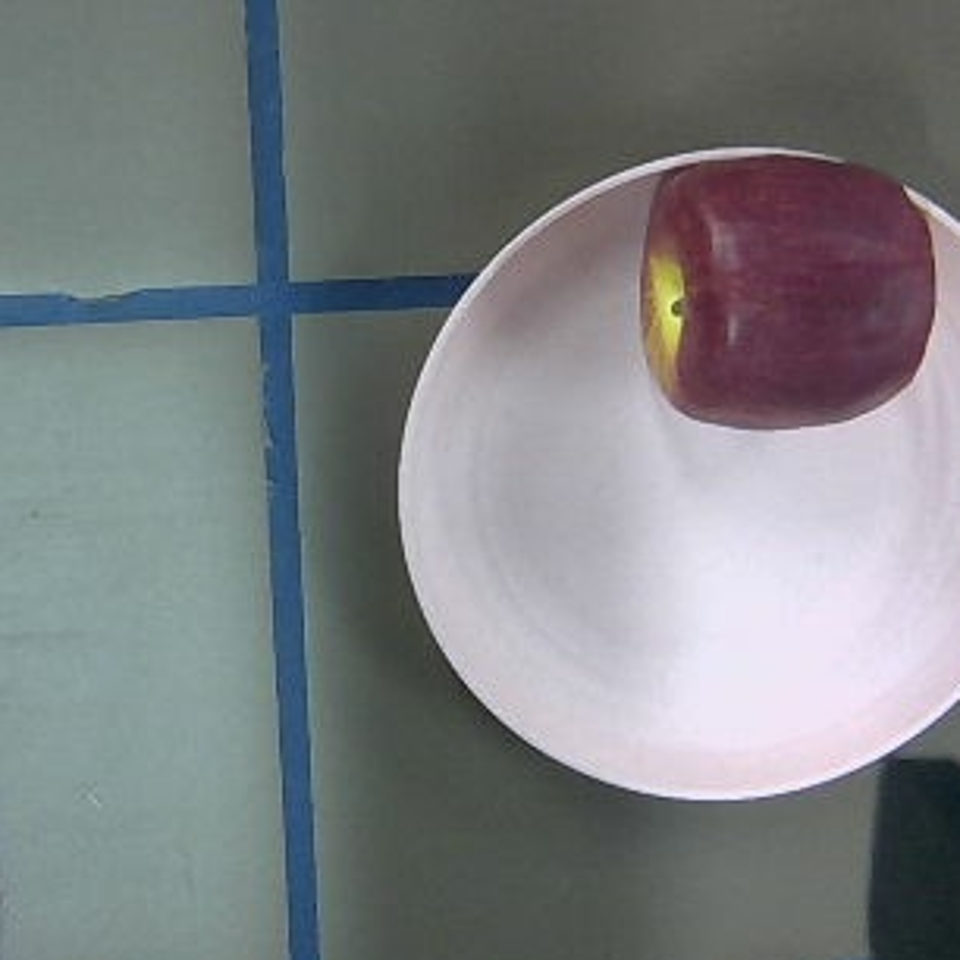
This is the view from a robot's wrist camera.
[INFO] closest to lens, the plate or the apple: The apple
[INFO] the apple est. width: 3.1 inches
